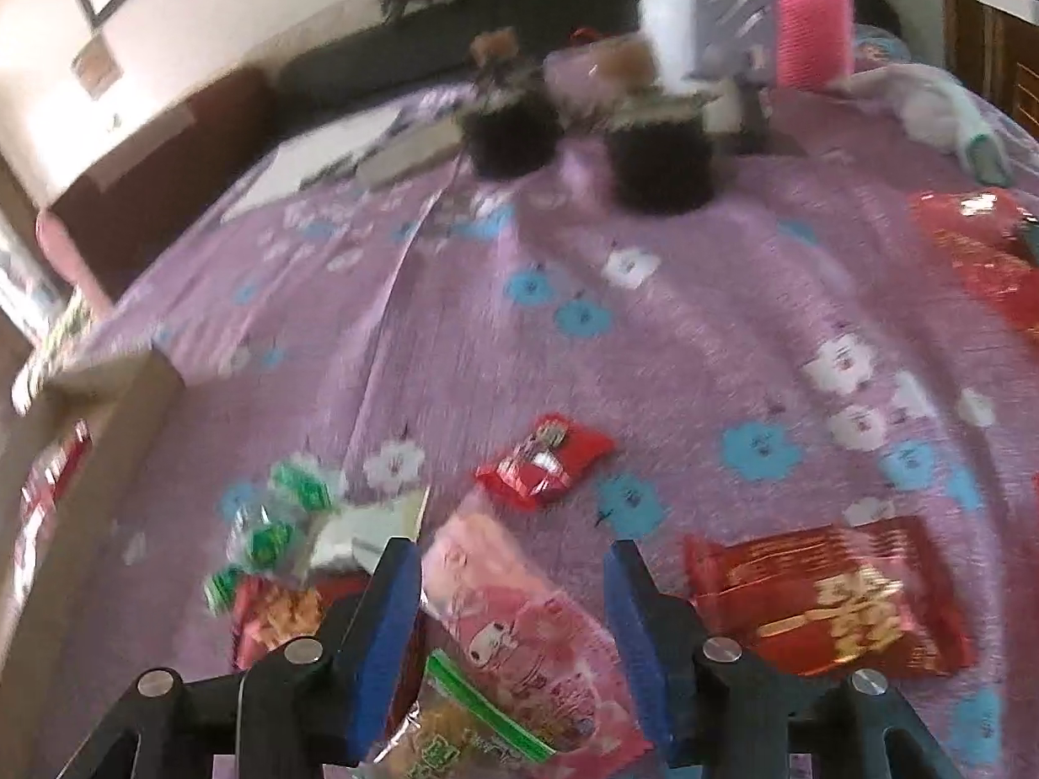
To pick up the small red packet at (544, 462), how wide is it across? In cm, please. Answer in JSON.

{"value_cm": 2.3}

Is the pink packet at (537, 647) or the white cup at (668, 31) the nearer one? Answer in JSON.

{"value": "pink packet"}

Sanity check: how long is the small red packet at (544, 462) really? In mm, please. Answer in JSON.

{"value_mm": 39}

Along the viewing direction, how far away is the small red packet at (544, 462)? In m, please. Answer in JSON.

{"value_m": 0.164}

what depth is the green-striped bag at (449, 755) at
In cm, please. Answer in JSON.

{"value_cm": 11.2}

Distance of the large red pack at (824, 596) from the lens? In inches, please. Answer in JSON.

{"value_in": 4.1}

